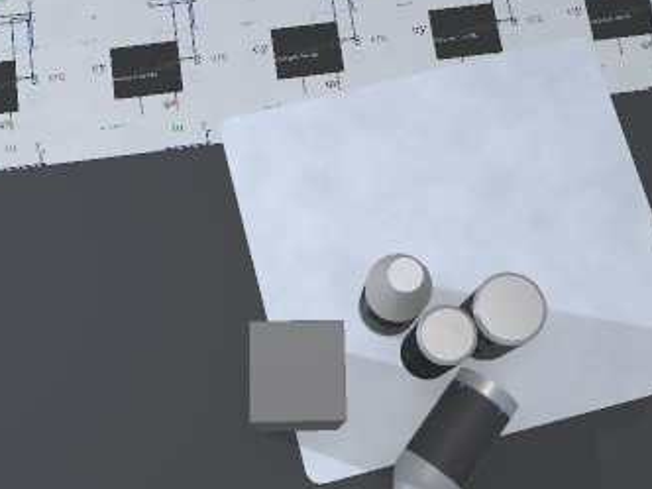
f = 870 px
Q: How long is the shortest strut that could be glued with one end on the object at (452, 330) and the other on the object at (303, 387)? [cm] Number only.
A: 6.5
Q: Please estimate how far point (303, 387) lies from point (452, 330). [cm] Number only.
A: 14.8
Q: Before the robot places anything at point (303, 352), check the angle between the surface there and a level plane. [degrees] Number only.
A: 0
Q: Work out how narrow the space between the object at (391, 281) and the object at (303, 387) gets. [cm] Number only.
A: 3.9
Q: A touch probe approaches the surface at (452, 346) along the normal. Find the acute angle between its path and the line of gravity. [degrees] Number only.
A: 1
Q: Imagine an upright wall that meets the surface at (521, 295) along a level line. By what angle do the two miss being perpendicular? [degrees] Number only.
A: 0
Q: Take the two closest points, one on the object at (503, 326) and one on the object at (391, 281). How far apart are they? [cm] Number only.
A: 3.6
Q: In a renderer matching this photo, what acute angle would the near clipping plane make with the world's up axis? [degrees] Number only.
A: 76
